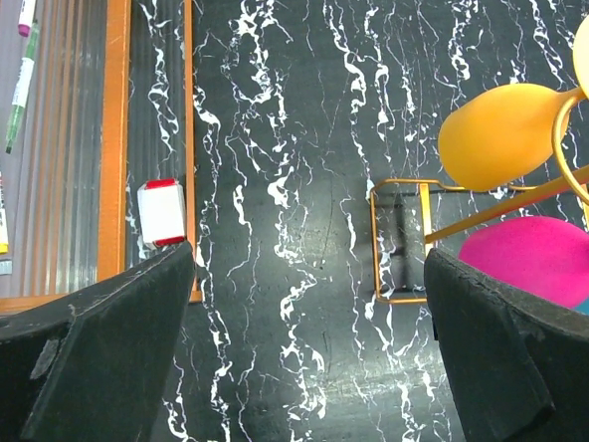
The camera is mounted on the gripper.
Relative to the gripper, the red-and-white block @ x=160, y=197 is on the left.
Along the tool axis, the red-and-white block @ x=160, y=197 sits beyond the tool tip by 23 centimetres.
